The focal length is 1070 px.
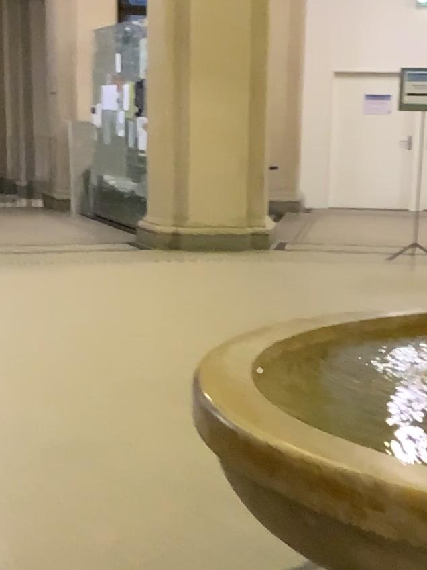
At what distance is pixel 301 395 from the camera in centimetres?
254

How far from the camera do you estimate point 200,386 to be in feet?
7.58

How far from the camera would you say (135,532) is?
11.6 feet

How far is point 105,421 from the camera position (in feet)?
15.3

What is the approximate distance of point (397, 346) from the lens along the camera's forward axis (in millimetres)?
3060

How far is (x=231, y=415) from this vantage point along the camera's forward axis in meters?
2.08
